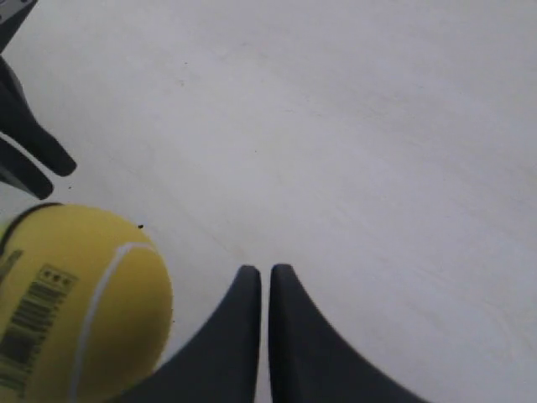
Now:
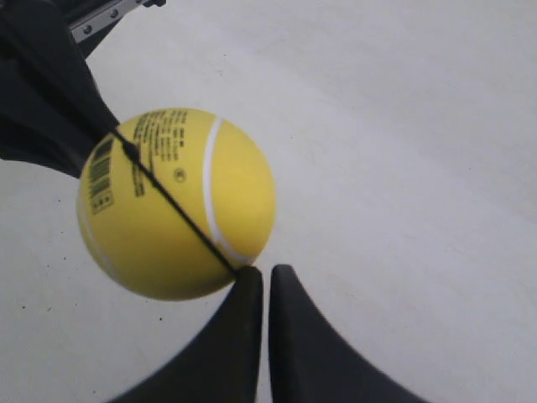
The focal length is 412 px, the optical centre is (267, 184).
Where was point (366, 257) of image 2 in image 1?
[328, 276]
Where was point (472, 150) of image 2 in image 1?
[440, 152]
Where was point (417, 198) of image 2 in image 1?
[382, 208]
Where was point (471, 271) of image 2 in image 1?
[441, 288]
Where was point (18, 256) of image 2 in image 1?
out of view
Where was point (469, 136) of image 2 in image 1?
[436, 136]
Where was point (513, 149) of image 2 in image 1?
[483, 148]
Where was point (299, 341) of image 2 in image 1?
on the gripper
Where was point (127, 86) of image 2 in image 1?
[79, 98]
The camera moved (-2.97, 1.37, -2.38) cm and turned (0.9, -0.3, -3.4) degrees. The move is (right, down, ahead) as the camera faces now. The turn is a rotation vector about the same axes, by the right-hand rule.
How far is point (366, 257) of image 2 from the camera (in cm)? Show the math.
In image 1: (328, 276)
Lens distortion: small
With the camera's turn undone = (328, 276) rotated by (-0.9, 0.3, 3.4) degrees = (325, 286)
Disparity in x = 325 − 366 = -41 px
Pixels from centre = 325 − 267 = 58 px
Depth = (focal length × move right − pixels from centre × move ahead) ÷ disparity = (412 × (-2.97) − 58 × (-2.38)) ÷ (-41) = (-1223.64 − (-138.04)) ÷ (-41) = -1085.6 ÷ (-41) = 26.5 cm
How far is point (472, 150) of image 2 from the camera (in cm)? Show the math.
In image 1: (440, 152)
Lens distortion: small
With the camera's turn undone = (440, 152) rotated by (-0.9, 0.3, 3.4) degrees = (444, 169)
Disparity in x = 444 − 472 = -28 px
Pixels from centre = 444 − 267 = 177 px
Depth = (focal length × move right − pixels from centre × move ahead) ÷ disparity = (412 × (-2.97) − 177 × (-2.38)) ÷ (-28) = (-1223.64 − (-421.26)) ÷ (-28) = -802.38 ÷ (-28) = 28.7 cm
